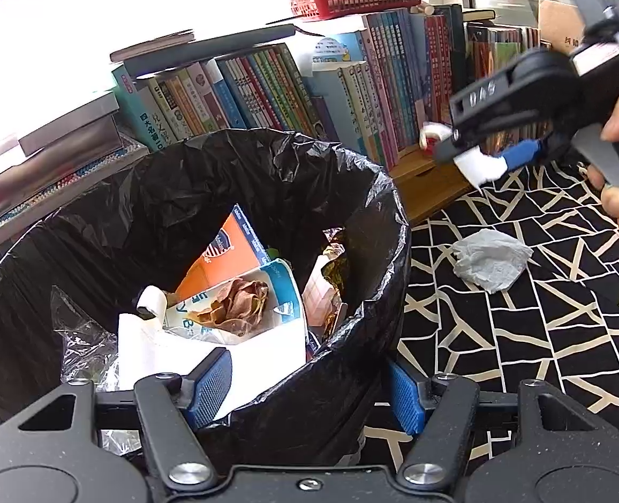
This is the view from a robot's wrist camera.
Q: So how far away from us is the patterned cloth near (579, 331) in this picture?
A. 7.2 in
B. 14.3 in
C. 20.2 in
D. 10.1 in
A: B.
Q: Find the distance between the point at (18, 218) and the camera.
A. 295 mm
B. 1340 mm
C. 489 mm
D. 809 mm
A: A.
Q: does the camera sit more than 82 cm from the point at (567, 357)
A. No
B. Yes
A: A.
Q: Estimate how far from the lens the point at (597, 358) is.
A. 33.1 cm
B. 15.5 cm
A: A.
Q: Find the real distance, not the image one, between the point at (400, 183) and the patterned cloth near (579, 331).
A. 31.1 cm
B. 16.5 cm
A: A.
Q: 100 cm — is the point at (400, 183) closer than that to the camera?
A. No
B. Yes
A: B.
